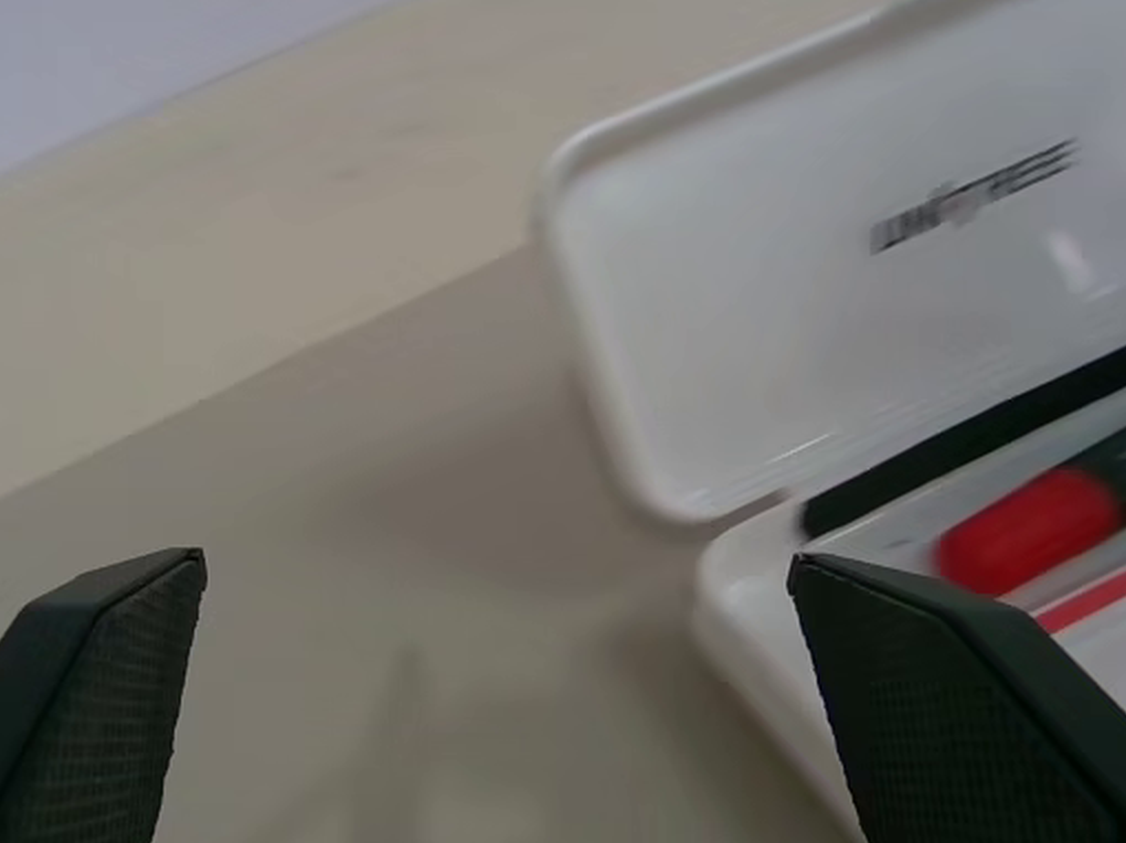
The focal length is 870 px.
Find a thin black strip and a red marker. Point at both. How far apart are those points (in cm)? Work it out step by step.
Thin black strip: at (1023, 415), depth ≈ 17.8 cm
Red marker: at (1087, 499), depth ≈ 17.3 cm
Offset in the image plane ≈ 2.0 cm
Depth offset = 17.8 − 17.3 = 0.5 cm
Distance = √(offset in the image plane² + depth offset²) = √(2.0² + 0.5²) = 2.1 cm
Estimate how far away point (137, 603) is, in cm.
8.3
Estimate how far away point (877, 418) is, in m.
0.18
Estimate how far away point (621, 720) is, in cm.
17.2
